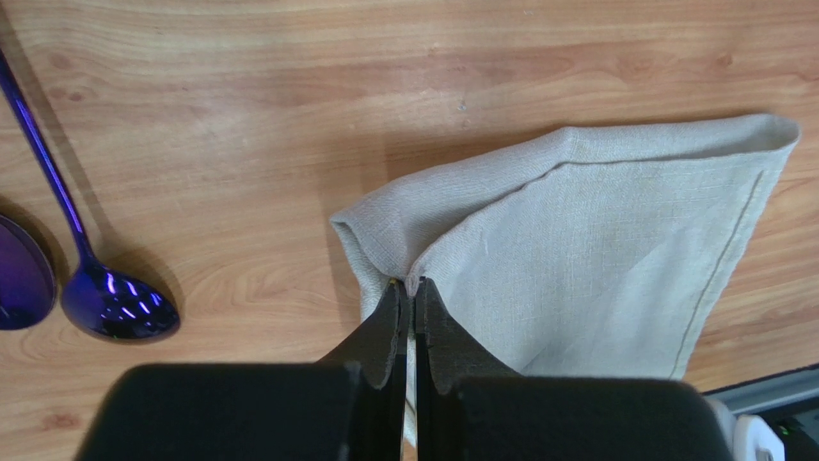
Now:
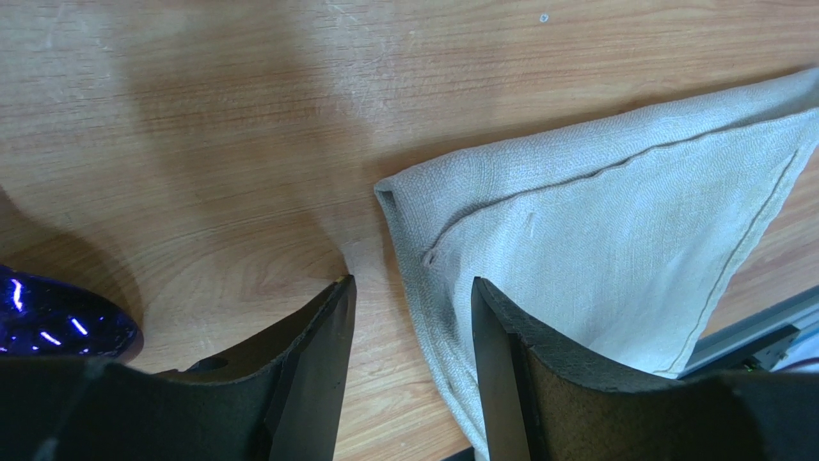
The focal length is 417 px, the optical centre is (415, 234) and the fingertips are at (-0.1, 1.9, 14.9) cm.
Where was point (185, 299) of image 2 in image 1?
[208, 297]
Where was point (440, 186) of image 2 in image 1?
[391, 211]
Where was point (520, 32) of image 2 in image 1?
[442, 119]
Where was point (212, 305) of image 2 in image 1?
[227, 302]
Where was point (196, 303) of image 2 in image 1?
[216, 300]
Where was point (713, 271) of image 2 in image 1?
[684, 310]
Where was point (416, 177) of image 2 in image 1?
[366, 208]
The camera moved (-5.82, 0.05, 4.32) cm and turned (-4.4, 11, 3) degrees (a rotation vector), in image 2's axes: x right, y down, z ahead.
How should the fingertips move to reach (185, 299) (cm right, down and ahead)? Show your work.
Match in image 1: (208, 297)
Lens distortion: small
With the camera's turn undone = (208, 297) rotated by (4.4, -11, -3) degrees = (103, 284)
Parallax in x = 103 - 185 = -82 px
Pixels from centre = 103 - 415 = -312 px
Depth = (focal length * move right - pixels from centre * move ahead) / parallax = (417 * (-5.82) - (-312) * 4.32) / (-82) = (-2426.94 - (-1347.84)) / (-82) = -1079.1 / (-82) = 13.2 cm
Right of the camera = (x - centre x) * depth / focal length = (185 - 415) * 13.2 / 417 = -7.3 cm
Down from the camera = (y - centre y) * depth / focal length = (299 - 234) * 13.2 / 417 = 2.1 cm
Offset = (right, down, depth) - fingertips = (-7.3, 2.1, 13.2) - (-0.1, 1.9, 14.9) = (-7.2, 0.2, -1.7) cm
Between the fingers? no
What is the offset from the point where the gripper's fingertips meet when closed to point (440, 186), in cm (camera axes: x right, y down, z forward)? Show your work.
Match in image 1: (391, 211)
Lens distortion: small
With the camera's turn undone = (391, 211) rotated by (4.4, -11, -3) degrees = (306, 181)
Parallax in x = 306 - 440 = -134 px
Pixels from centre = 306 - 415 = -109 px
Depth = (focal length * move right - pixels from centre * move ahead) / parallax = (417 * (-5.82) - (-109) * 4.32) / (-134) = (-2426.94 - (-470.88)) / (-134) = -1956.06 / (-134) = 14.6 cm
Right of the camera = (x - centre x) * depth / focal length = (440 - 415) * 14.6 / 417 = 0.9 cm
Down from the camera = (y - centre y) * depth / focal length = (186 - 234) * 14.6 / 417 = -1.7 cm
Offset = (right, down, depth) - fingertips = (0.9, -1.7, 14.6) - (-0.1, 1.9, 14.9) = (1.0, -3.6, -0.3) cm
Between the fingers? no
